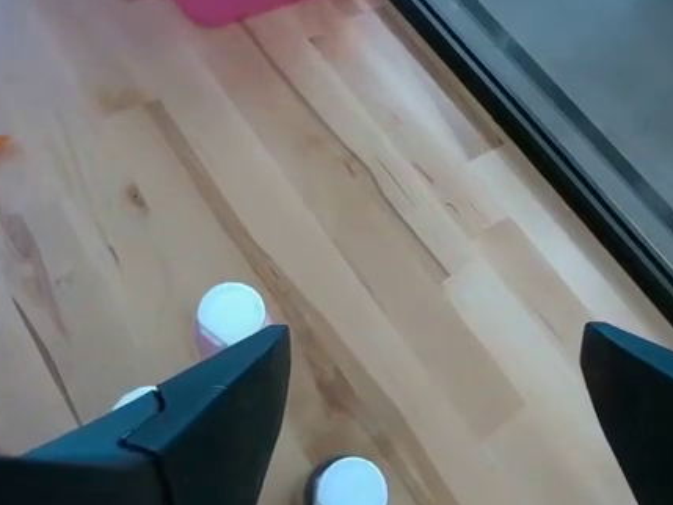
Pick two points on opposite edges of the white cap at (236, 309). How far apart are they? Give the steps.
Actual size ≈ 2.7 cm
Endpoints: (199, 328), (261, 297)
Size in the image = √((261 − 199)² + (328 − 297)²) = 69 px
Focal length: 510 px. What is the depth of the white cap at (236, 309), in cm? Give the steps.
Depth = focal length × actual size / size in the image = 510 × 2.7 / 69 = 20.0 cm
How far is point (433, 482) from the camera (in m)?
0.293
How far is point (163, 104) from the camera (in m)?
0.359
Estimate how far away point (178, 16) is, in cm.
39.7
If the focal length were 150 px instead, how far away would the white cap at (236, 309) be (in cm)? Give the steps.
Depth = focal length × actual size / size in the image = 150 × 2.7 / 69 = 5.9 cm
